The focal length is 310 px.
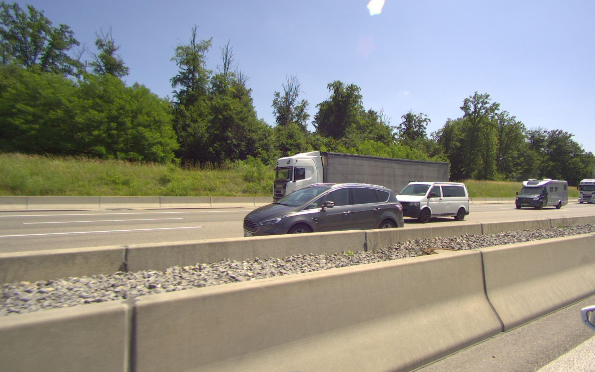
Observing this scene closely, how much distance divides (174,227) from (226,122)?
3570cm

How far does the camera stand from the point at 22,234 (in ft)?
28.9

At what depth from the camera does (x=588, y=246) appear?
5178mm

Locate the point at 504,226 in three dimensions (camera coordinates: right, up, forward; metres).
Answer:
(5.02, -0.90, 7.49)

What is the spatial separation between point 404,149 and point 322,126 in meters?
26.1

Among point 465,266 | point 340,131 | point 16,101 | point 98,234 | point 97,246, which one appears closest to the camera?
point 465,266

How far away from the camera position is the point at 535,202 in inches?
1186

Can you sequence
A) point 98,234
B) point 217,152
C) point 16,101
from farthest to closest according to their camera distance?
1. point 217,152
2. point 16,101
3. point 98,234

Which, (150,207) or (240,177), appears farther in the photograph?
(240,177)

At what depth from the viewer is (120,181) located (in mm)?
24252

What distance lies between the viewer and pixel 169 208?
1941 cm

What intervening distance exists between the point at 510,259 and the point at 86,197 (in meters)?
22.1

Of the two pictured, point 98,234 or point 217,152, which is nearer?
point 98,234

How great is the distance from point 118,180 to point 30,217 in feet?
38.2

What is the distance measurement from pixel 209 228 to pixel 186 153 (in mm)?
38785

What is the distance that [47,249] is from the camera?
22.6ft

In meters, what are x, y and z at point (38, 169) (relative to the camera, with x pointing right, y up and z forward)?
(-19.41, 1.36, 22.67)

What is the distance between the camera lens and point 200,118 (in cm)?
5288

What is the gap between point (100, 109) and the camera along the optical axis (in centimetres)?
3155

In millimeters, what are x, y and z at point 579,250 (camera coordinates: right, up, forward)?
(4558, -970, 4983)

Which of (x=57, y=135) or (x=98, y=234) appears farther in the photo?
(x=57, y=135)

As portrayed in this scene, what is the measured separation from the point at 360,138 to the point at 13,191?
54.8 m

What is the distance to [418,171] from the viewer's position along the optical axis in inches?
1008
